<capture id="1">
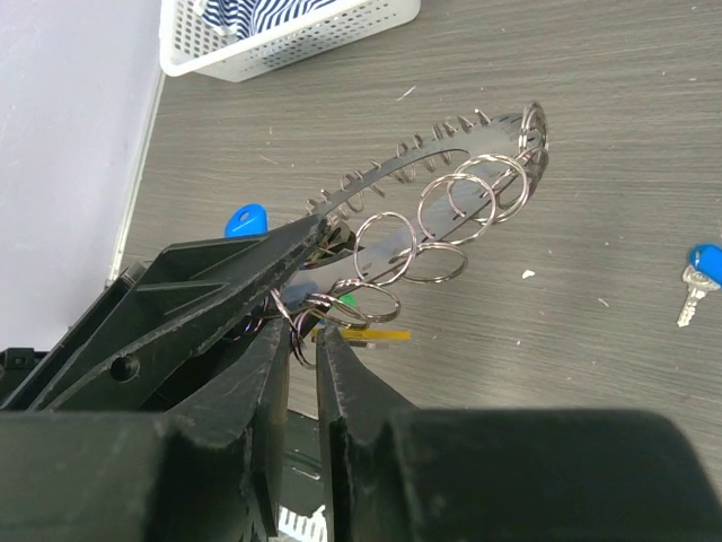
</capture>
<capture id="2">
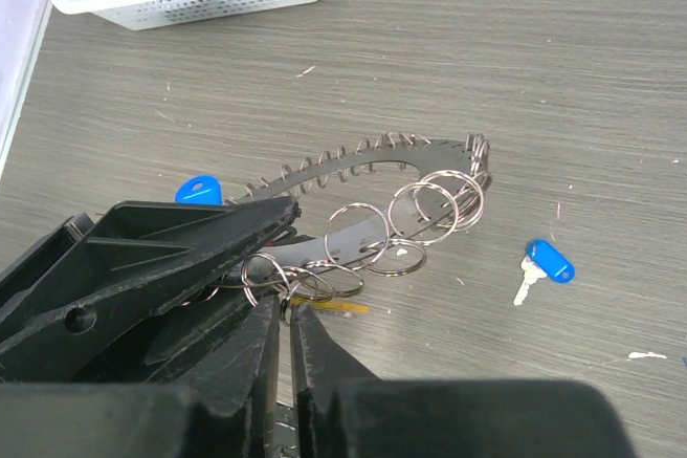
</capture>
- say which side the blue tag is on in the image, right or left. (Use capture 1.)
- left
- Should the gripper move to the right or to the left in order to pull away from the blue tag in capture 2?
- left
